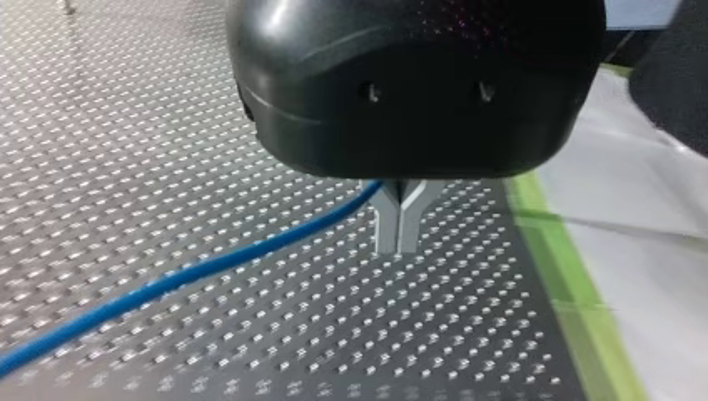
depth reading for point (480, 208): 51 cm
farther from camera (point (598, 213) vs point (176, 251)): Point (598, 213)
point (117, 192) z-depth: 43 cm
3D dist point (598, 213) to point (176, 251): 43 cm
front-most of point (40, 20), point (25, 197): Point (25, 197)
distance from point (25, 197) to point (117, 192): 7 cm
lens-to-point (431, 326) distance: 39 cm
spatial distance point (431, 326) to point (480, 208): 17 cm
